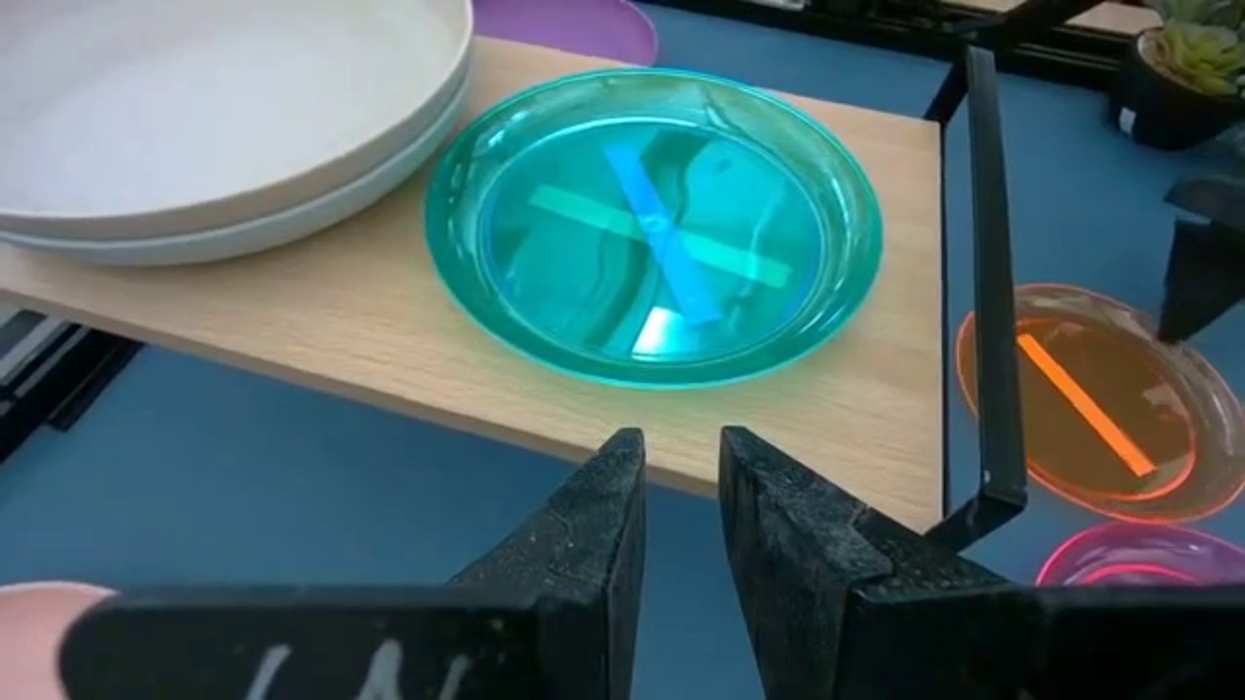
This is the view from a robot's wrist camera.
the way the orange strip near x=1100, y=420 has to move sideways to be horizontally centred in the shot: left.
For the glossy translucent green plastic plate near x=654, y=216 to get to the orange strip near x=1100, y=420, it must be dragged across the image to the right.
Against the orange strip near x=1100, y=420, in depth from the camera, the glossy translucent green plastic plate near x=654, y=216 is closer.
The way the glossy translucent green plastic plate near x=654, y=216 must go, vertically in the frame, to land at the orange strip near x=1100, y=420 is down.
